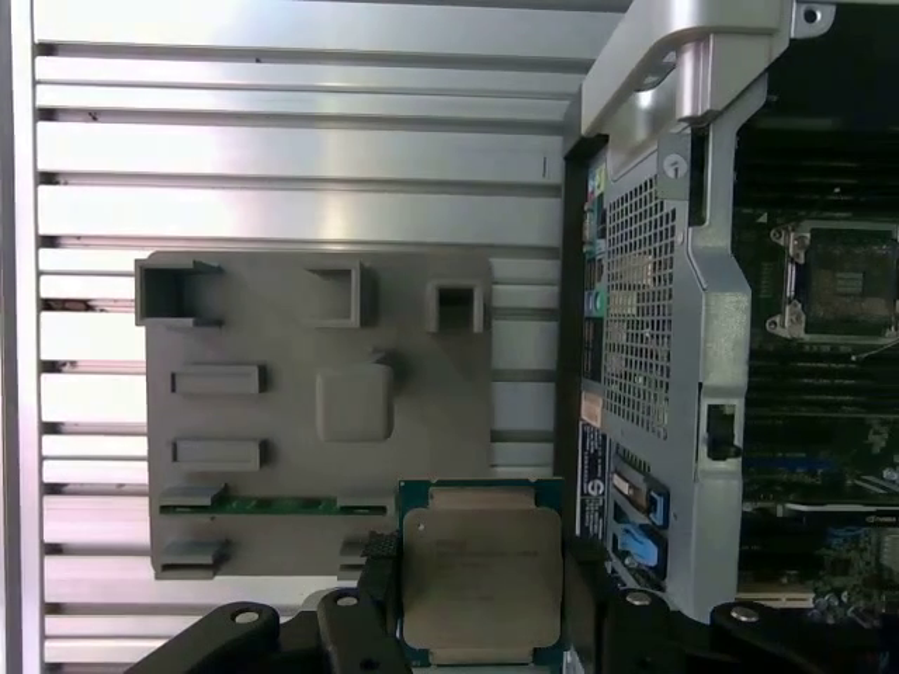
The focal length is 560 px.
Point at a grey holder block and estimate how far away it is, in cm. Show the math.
Position in the image: (191, 455)
Edge pixels: (173, 455), (261, 455)
Size in pixels = 261 − 173 = 88 px
Real size ≈ 5.5 cm
Depth = focal length × real size ÷ size in pixels = 560 × 5.5 ÷ 88 = 35.0 cm
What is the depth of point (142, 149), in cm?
34.5
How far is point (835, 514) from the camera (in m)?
0.280
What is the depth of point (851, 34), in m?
0.224
